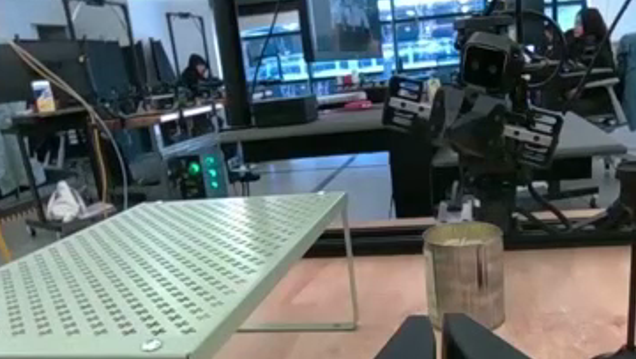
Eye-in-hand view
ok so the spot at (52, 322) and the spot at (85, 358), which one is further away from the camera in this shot The spot at (52, 322).
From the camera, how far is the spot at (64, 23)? Approx. 4.986 m.
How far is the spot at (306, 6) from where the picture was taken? Approx. 0.997 m.
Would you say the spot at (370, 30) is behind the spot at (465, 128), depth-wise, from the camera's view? Yes.
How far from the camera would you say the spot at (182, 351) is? Approx. 0.257 m.
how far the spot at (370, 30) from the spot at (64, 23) Approx. 4.303 m.
